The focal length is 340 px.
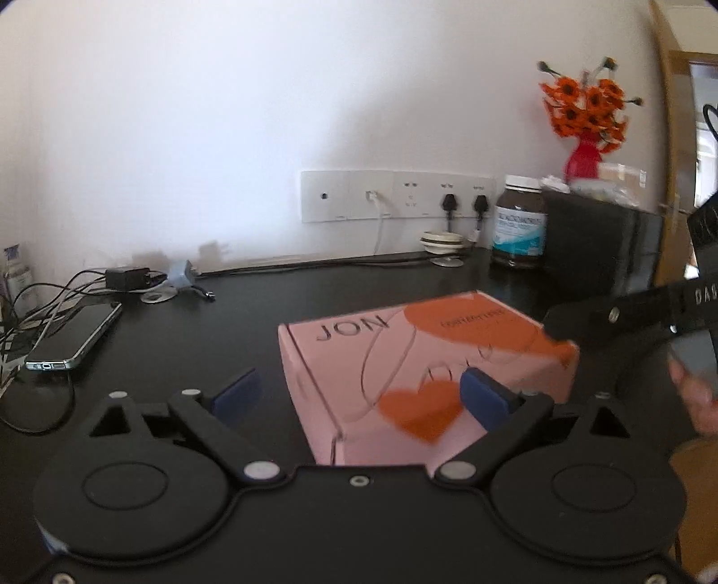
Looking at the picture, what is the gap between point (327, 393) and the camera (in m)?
0.155

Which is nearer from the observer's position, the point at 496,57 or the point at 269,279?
the point at 269,279

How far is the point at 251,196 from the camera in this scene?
1.712ft

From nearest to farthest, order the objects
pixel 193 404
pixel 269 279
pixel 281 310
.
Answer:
pixel 193 404 → pixel 281 310 → pixel 269 279

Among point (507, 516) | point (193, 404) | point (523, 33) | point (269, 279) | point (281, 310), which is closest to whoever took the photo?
point (507, 516)

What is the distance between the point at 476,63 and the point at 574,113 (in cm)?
24.0

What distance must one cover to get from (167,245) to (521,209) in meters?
0.596

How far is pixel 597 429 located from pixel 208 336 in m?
0.334

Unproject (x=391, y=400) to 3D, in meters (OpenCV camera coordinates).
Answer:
(0.014, 0.049, 0.149)

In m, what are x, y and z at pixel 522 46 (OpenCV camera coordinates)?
(0.398, -0.605, 0.583)

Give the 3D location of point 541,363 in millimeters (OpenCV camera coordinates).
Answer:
(107, 41, 176)

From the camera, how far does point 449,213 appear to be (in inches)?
25.47

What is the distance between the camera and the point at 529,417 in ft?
0.252

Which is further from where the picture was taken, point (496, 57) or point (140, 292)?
point (496, 57)

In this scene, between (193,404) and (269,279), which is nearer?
(193,404)

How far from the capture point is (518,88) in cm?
62.1

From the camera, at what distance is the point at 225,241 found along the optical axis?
20.85 inches

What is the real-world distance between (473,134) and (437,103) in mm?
105

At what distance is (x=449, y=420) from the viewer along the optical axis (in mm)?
143

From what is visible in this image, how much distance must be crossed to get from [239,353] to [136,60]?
20.42 inches

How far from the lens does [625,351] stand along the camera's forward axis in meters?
0.280

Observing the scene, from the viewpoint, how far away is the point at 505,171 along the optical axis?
2.231 feet

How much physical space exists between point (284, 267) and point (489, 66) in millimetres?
619
